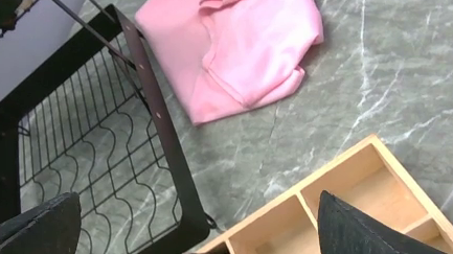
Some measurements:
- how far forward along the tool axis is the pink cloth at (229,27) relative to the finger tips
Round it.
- About 15 in.
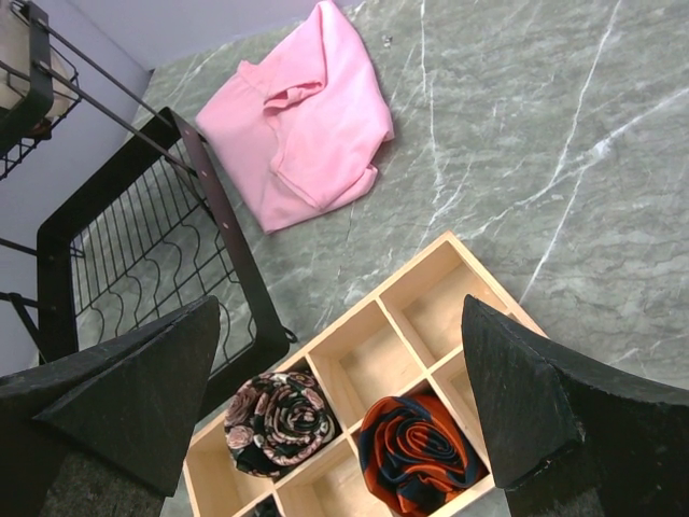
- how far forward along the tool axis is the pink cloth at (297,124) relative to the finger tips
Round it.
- About 14 in.
